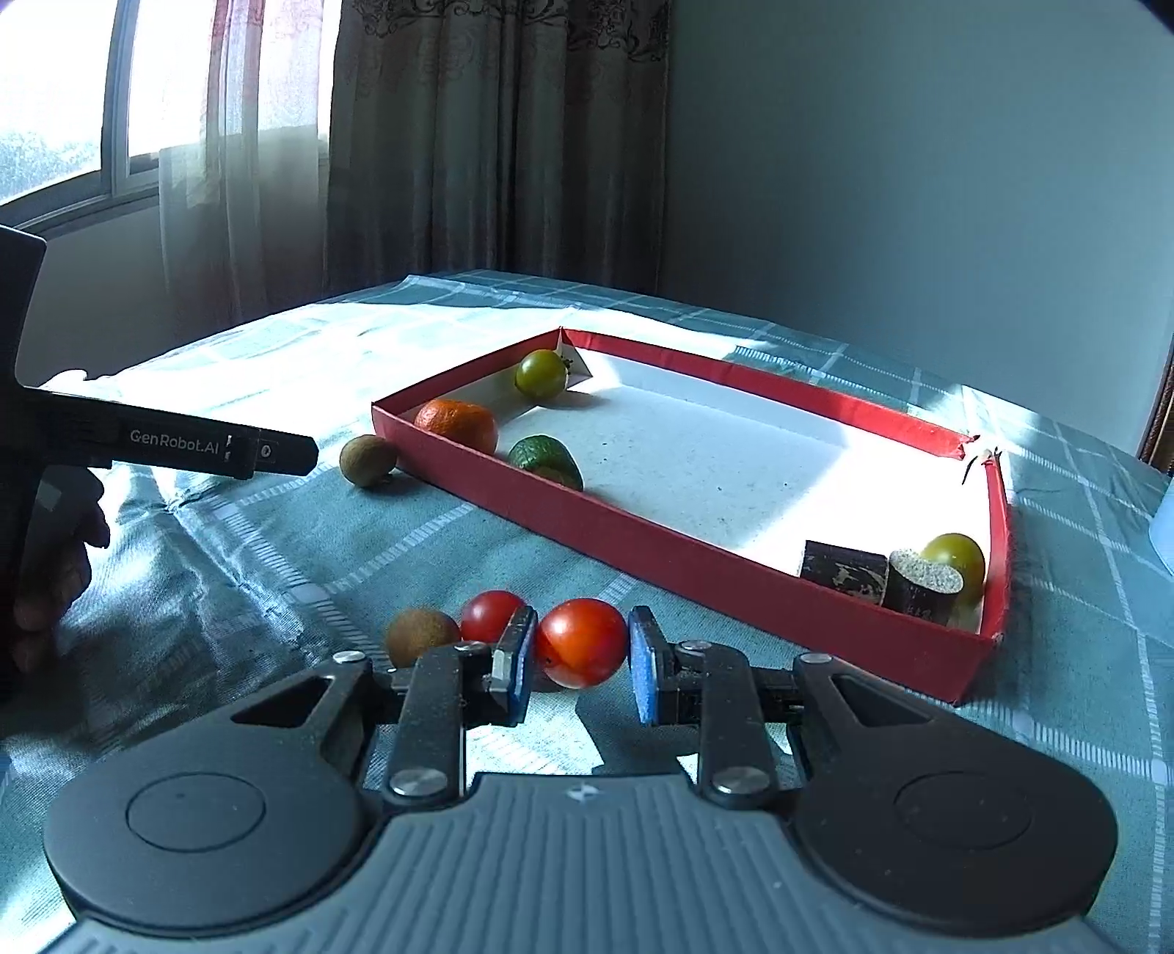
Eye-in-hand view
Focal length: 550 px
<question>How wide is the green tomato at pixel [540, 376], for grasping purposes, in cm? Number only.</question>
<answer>3.4</answer>
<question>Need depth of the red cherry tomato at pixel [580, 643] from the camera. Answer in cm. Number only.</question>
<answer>12.0</answer>
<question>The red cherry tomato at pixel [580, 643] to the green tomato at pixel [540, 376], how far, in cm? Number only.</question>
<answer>26.1</answer>
